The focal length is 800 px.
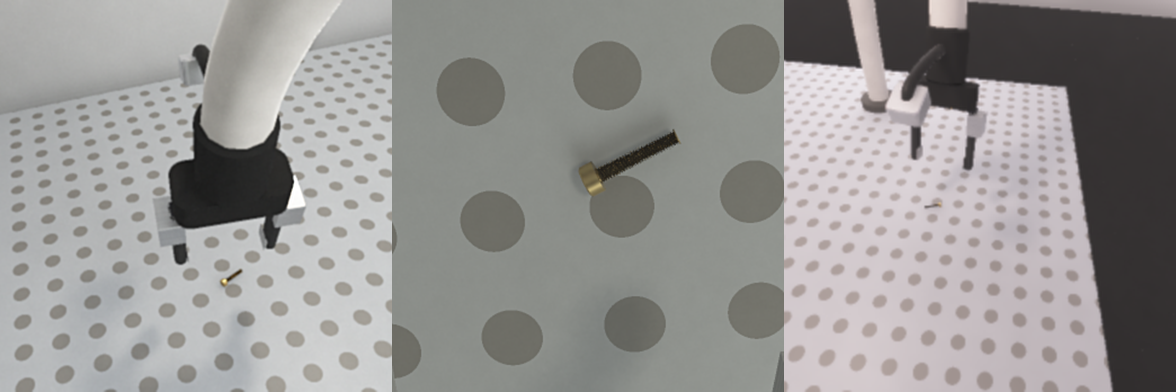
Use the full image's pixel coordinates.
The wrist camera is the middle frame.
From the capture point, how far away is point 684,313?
24.9 cm

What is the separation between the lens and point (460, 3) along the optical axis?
0.222 m

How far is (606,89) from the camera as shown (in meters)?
0.229

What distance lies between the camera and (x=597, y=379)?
0.255 metres

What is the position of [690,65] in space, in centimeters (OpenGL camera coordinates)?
(2.9, 3.7, -22.7)

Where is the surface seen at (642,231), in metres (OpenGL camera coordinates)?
(0.017, -0.011, -0.241)

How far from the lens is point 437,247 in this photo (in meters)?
0.242

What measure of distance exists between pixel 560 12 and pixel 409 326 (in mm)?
107

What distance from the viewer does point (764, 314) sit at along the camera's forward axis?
249 millimetres

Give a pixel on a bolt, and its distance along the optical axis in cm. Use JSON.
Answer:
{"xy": [622, 164], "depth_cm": 22.8}

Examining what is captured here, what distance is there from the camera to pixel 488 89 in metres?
0.229

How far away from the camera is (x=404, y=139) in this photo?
233mm
